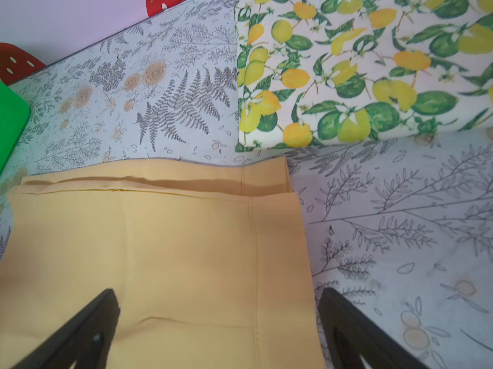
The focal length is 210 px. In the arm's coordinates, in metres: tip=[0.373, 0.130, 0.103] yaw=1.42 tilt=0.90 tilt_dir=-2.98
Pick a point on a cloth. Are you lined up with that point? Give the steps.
Cloth: at (200, 259)
Spot straight below the gripper: (258, 289)
Error right in the image ≈ -0.050 m
Error up in the image ≈ 0.022 m
Image right, in the arm's axes = (cos(yaw), sin(yaw)) = (cos(1.42), sin(1.42)) = (0.150, 0.989)
Image up, in the arm's axes = (-sin(yaw), cos(yaw)) = (-0.989, 0.150)
Move = error right * image right + error up * image up = -0.050 * (0.150, 0.989) + 0.022 * (-0.989, 0.150) = (-0.029, -0.046) m
Goal = tip + move = (0.373, 0.130) + (-0.029, -0.046) = (0.344, 0.084) m
Length of the move = sqrt((-0.029)^2 + (-0.046)^2) = 0.054 m
Lined up (within 0.02 m)? 0.054 >= 0.02, so no
